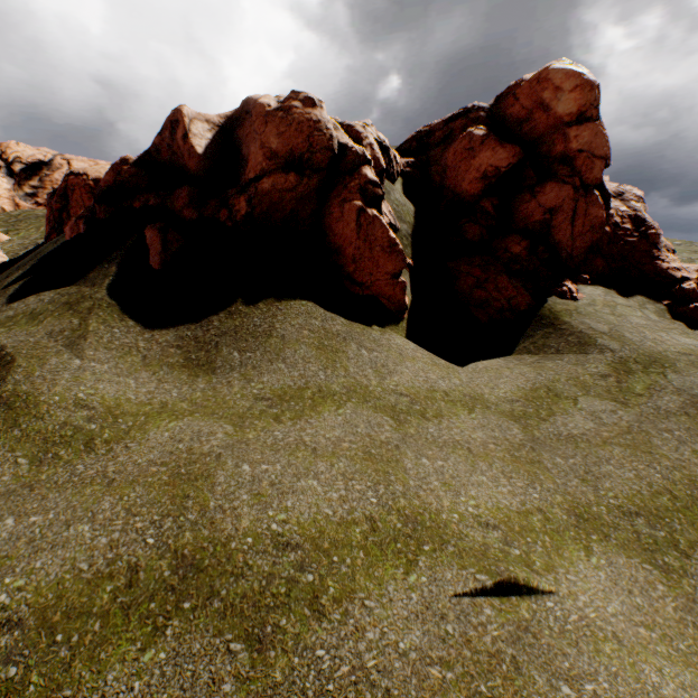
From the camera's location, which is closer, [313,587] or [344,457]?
[313,587]

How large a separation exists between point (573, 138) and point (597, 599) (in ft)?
49.1

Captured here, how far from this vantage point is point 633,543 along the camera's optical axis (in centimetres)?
593

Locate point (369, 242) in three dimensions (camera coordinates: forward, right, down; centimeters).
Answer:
(1032, 58, -306)

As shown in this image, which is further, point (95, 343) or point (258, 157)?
point (258, 157)

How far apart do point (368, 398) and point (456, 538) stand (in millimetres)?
3215

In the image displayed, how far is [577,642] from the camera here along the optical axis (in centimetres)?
428

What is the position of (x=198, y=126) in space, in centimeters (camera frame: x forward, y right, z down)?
(1077, -451, -670)

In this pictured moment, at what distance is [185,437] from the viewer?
5.89 meters

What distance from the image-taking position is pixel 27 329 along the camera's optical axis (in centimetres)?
772

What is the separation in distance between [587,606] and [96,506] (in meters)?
6.69

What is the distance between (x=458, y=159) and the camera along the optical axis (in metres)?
15.0

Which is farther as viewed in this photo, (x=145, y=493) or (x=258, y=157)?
(x=258, y=157)

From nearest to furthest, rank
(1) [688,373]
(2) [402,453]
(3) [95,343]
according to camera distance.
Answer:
1. (2) [402,453]
2. (3) [95,343]
3. (1) [688,373]

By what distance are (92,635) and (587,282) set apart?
17356mm

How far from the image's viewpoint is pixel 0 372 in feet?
21.9

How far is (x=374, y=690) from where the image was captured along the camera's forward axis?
11.6 feet

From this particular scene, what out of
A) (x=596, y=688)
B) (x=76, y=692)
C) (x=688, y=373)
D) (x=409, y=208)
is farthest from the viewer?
(x=409, y=208)

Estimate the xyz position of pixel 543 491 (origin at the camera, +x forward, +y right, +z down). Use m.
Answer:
(6.48, 3.52, 2.57)

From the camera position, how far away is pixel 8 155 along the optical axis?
44.0 meters

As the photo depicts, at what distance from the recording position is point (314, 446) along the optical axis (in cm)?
610

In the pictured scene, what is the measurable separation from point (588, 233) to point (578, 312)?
4632 millimetres

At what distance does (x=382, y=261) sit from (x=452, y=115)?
10.5 meters
